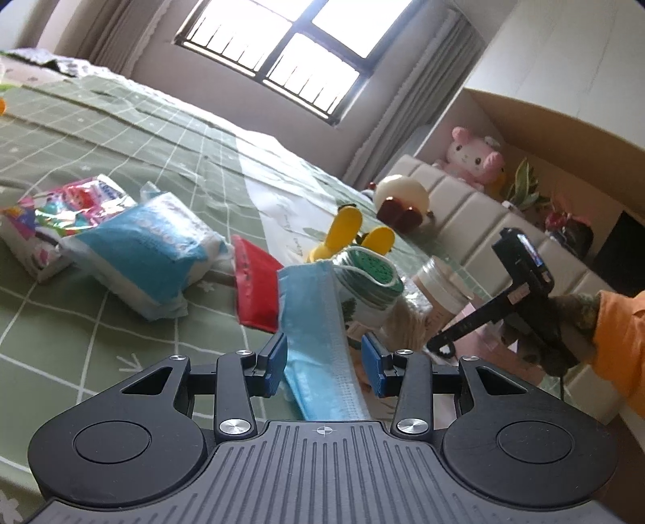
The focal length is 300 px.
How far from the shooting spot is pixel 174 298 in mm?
166

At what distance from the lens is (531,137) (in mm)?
1290

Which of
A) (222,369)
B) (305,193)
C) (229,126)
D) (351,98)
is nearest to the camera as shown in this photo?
(222,369)

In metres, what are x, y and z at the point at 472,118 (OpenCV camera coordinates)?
(0.863, -0.861, 1.467)

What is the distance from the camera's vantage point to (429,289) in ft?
1.080

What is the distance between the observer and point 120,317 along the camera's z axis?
146 millimetres

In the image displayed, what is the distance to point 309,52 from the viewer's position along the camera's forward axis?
1.837 meters

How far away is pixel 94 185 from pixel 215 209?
170 mm

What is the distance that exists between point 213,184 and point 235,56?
1.907 m

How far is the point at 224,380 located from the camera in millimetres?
80

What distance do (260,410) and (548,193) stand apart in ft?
6.000

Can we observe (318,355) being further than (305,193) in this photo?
No

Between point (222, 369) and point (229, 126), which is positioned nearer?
point (222, 369)

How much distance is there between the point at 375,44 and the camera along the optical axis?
191.6 cm

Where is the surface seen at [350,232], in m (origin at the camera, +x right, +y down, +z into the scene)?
(0.030, -0.040, 0.362)

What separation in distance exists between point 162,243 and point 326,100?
2.298 metres

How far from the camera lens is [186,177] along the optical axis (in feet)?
1.171

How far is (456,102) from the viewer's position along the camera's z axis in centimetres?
140.7

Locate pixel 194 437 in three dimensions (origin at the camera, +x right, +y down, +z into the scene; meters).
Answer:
(-0.028, 0.037, 0.053)

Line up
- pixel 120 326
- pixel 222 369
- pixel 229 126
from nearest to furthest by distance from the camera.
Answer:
1. pixel 222 369
2. pixel 120 326
3. pixel 229 126

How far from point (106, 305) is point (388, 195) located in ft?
3.539

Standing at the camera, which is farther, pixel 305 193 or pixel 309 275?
pixel 305 193

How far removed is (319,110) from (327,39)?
59.3 cm
